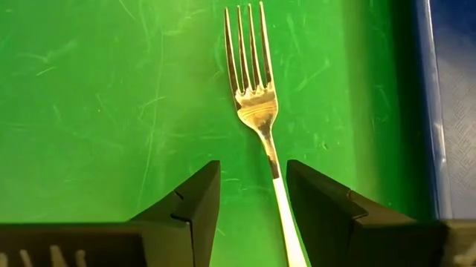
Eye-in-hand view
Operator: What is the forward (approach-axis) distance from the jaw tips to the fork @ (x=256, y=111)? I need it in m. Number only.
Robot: 0.038
